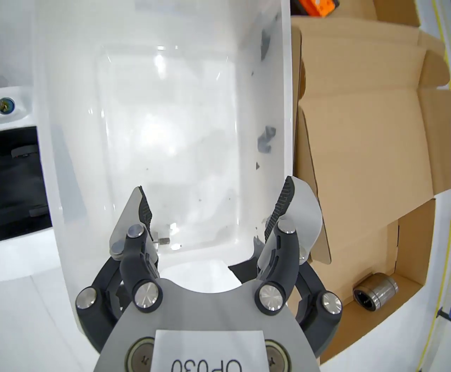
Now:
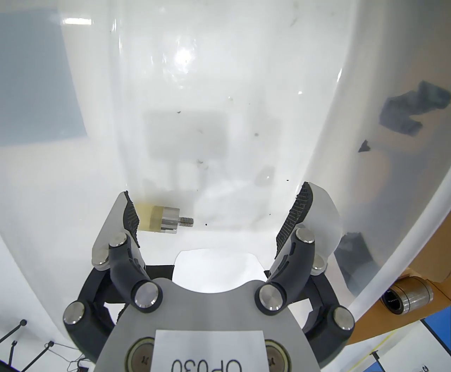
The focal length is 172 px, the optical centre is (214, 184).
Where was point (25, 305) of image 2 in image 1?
out of view
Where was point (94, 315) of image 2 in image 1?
on the gripper
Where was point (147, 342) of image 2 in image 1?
on the gripper
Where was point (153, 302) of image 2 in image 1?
on the gripper
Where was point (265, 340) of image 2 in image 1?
on the gripper
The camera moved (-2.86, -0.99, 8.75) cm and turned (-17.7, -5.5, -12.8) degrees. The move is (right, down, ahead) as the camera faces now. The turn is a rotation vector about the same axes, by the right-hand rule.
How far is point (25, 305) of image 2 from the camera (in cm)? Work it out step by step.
In image 1: out of view, so can't triangulate
Estimated depth: about 26.5 cm
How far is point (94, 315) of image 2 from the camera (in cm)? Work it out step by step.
In image 1: it moves with the camera, so can't triangulate
Estimated depth: about 6.5 cm
